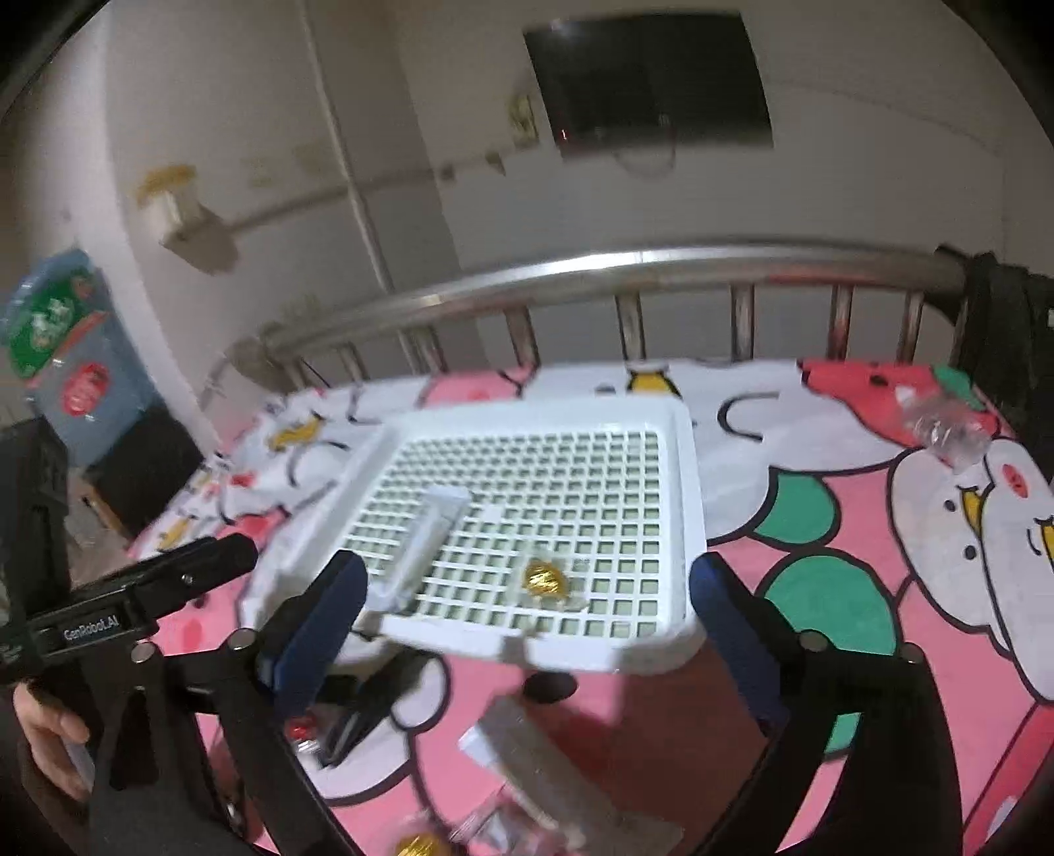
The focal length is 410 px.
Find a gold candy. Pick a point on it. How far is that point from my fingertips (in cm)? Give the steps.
Where the fingertips would meet: at (526, 552), depth ~ 12.9 cm
Gold candy: at (543, 577), depth ~ 24.1 cm
Forward = object depth - fingertip depth = 24.1 - 12.9 = 11.2 cm
Right of the fingertips ~ 1.2 cm
Down from the fingertips ~ 4.8 cm
Straight-line distance = sqrt(forward**2 + right**2 + down**2) = sqrt(11.2**2 + 1.2**2 + 4.8**2) = 12.2 cm
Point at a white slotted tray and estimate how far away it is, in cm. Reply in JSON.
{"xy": [594, 479], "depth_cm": 32.5}
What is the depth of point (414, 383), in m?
0.547
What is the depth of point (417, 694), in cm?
21.7
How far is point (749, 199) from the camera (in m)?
1.061
